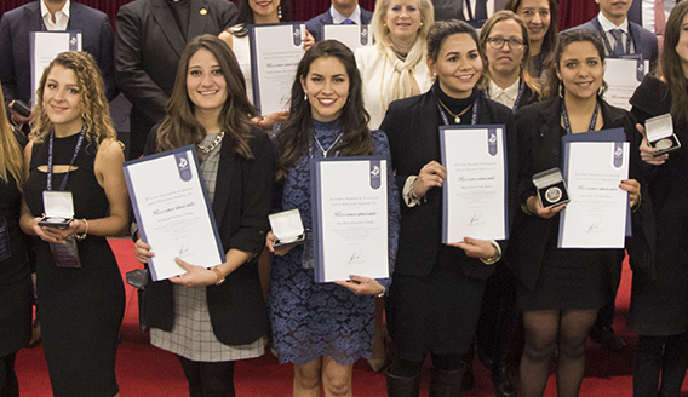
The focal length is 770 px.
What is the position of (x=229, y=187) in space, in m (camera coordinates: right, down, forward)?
(-0.36, -0.04, 2.43)

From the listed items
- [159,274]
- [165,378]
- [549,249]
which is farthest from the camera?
[165,378]

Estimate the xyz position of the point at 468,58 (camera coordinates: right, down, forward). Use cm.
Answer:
(40, -46, 258)

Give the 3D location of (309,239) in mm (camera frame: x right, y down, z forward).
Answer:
(-111, 128, 2445)

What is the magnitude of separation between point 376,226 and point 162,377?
5.00 feet

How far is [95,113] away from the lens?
98.6 inches

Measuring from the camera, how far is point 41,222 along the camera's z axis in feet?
7.41

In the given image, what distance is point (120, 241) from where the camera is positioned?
578 centimetres

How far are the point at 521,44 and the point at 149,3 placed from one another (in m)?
1.71

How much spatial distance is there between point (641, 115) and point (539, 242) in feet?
2.17

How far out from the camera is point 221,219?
243cm

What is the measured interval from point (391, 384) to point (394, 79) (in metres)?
1.15

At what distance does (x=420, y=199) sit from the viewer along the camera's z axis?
8.47 ft

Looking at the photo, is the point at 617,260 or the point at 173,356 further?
the point at 173,356

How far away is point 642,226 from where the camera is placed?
9.27ft

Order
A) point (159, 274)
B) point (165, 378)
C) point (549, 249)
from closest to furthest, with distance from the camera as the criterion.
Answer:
point (159, 274)
point (549, 249)
point (165, 378)

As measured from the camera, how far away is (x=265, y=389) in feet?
10.9

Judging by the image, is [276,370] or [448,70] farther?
[276,370]

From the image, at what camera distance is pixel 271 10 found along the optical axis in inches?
133

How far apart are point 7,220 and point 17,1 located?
30.4 feet

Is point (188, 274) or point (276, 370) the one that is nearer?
point (188, 274)

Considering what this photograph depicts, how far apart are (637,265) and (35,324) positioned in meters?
2.75

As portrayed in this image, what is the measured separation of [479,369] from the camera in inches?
144
